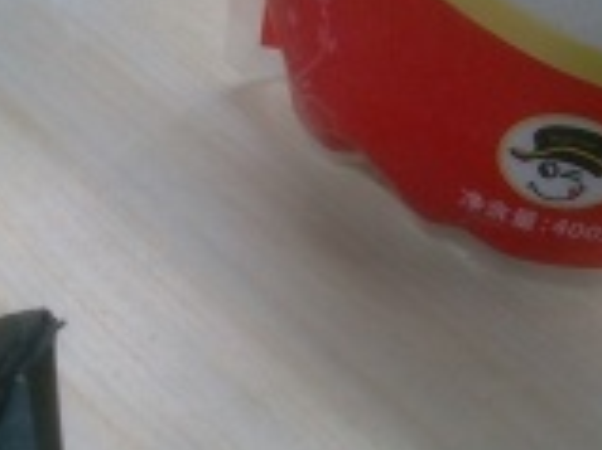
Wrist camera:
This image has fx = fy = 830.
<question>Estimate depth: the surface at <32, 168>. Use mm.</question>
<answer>The distance from the camera to the surface at <32, 168> is 189 mm.</answer>
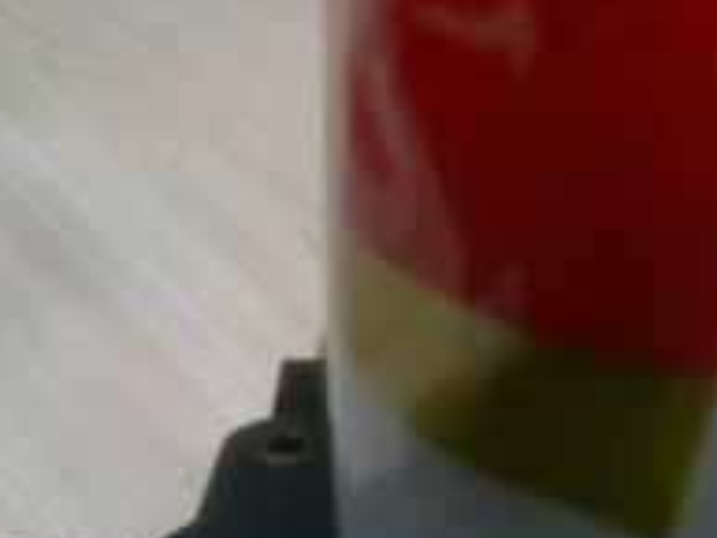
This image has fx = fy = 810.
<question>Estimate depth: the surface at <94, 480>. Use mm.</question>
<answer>The distance from the camera to the surface at <94, 480> is 190 mm.</answer>
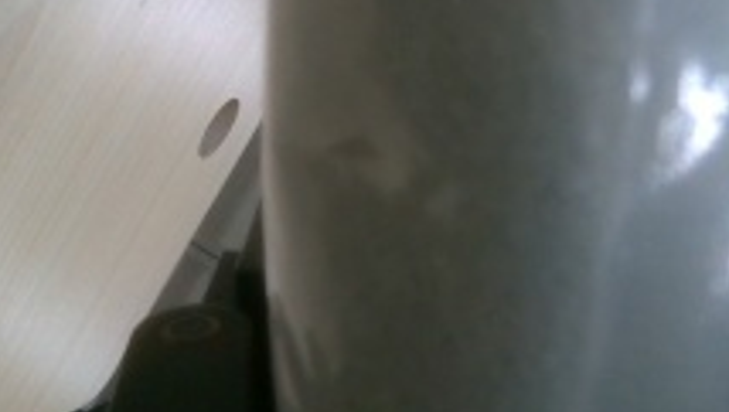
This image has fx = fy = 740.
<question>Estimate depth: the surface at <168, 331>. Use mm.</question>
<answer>The distance from the camera to the surface at <168, 331> is 78 mm.</answer>
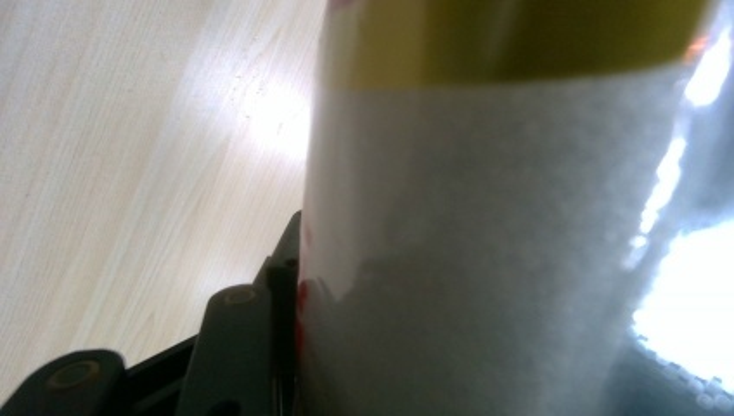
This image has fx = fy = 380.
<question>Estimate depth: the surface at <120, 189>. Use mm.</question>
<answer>The distance from the camera to the surface at <120, 189> is 209 mm.</answer>
